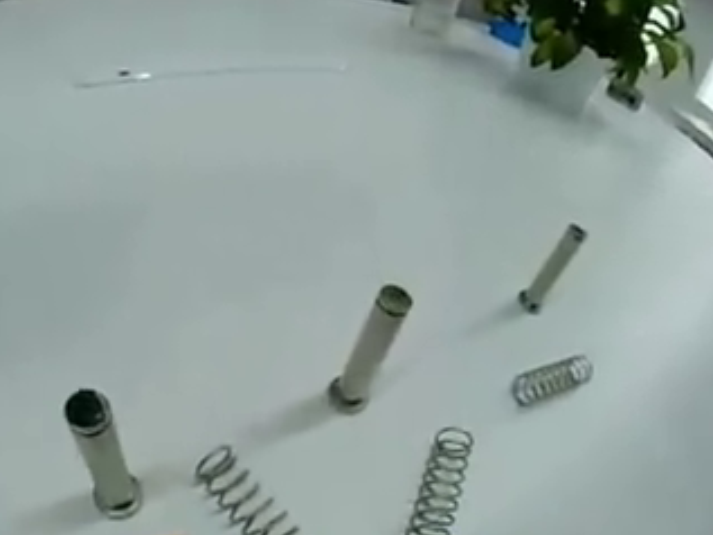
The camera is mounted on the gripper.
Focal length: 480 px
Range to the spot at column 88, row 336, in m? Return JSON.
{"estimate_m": 0.172}

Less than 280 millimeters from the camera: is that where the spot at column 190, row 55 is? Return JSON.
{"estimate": false}

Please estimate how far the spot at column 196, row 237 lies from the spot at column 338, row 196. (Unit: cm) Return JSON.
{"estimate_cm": 10.0}

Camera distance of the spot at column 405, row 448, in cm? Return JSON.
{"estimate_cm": 17.6}

